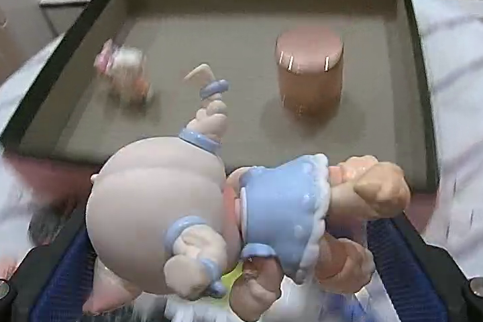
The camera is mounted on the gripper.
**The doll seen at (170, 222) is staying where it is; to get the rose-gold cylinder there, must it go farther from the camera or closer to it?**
closer

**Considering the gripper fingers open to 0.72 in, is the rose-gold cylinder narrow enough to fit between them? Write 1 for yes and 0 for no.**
0

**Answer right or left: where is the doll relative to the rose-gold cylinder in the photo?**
left

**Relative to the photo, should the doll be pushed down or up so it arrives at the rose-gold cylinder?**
up

